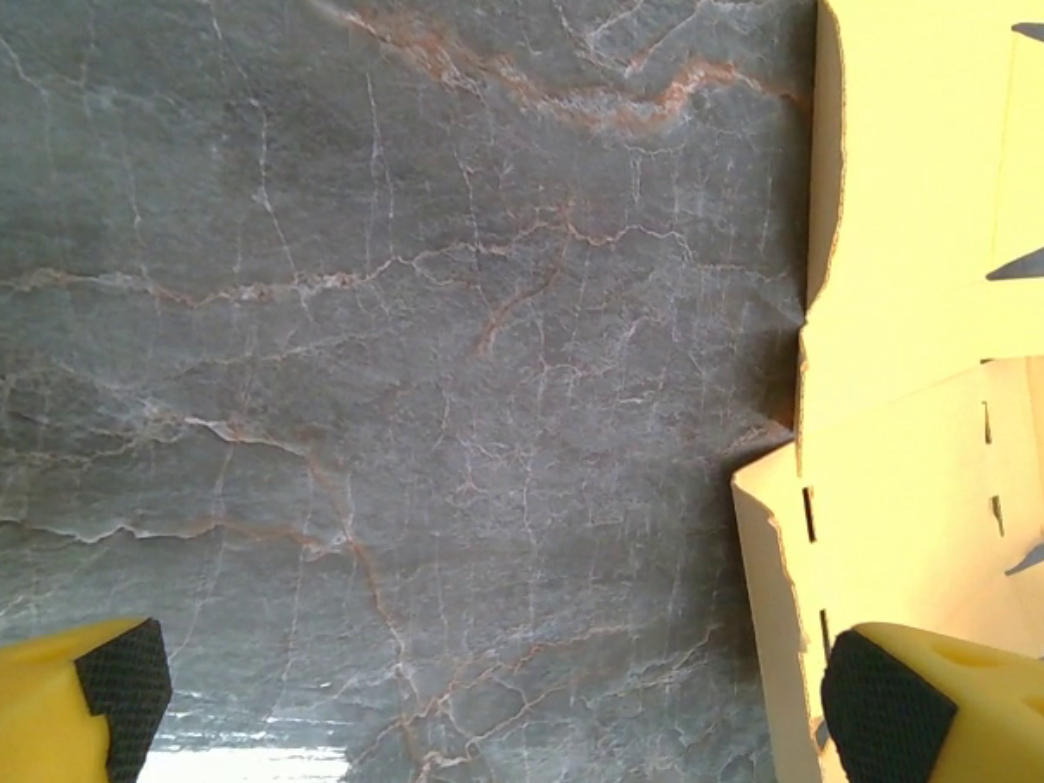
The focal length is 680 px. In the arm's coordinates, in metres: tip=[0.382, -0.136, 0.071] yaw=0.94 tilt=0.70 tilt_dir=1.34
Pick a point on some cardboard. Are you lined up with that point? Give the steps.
Cardboard: at (908, 493)
Going straight down, the gripper lands at: (326, 526)
Offset right in the image ≈ 0.250 m
Offset up in the image ≈ -0.045 m (as if seen from straight overhead; perspective puts the point's pixel above the landing spot)
Image right, in the arm's axes = (cos(yaw), sin(yaw)) = (cos(0.94), sin(0.94)) = (0.590, 0.808)
Image up, in the arm's axes = (-sin(yaw), cos(yaw)) = (-0.808, 0.590)
Move = offset right × image right + offset up × image up = 0.250 × (0.590, 0.808) + (-0.045) × (-0.808, 0.590) = (0.184, 0.175) m
Goal = tip + move = (0.382, -0.136) + (0.184, 0.175) = (0.566, 0.039) m
Length of the move = √(0.184² + 0.175²) = 0.254 m
Lined up (within 0.02 m)? 0.254 ≥ 0.02, so no
